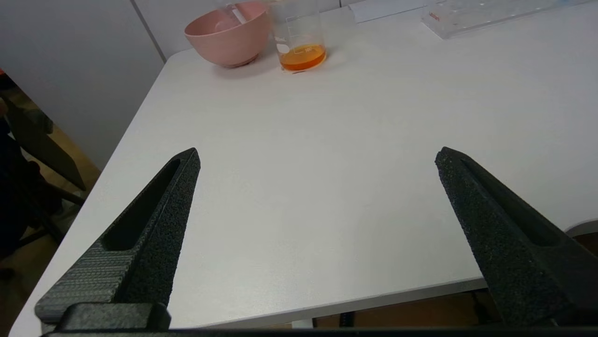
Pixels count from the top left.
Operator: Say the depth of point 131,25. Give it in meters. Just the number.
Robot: 0.627
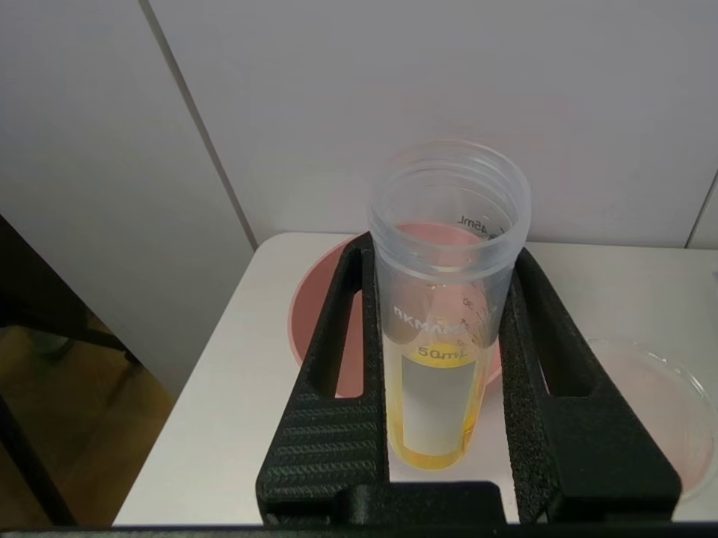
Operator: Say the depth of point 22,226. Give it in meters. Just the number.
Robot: 0.670
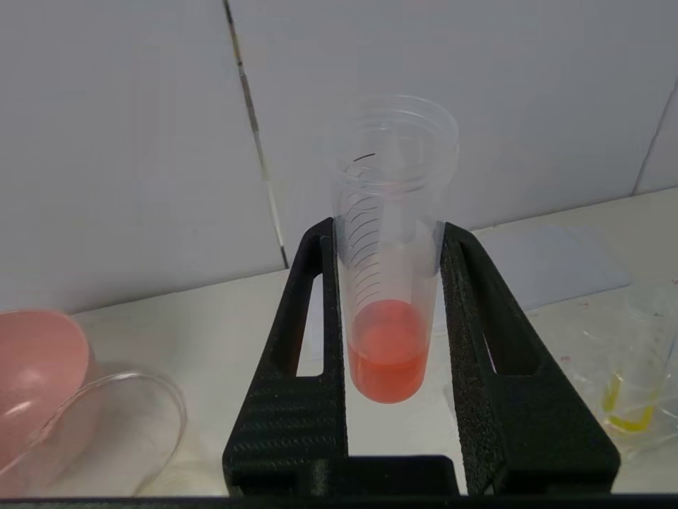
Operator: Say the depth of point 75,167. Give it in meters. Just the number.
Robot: 0.362
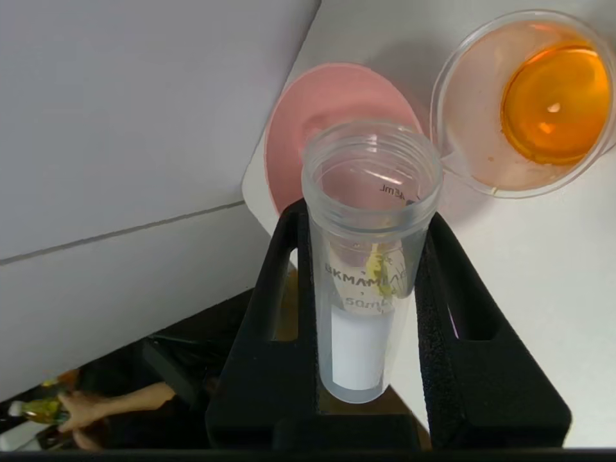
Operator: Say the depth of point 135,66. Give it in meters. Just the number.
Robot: 0.293
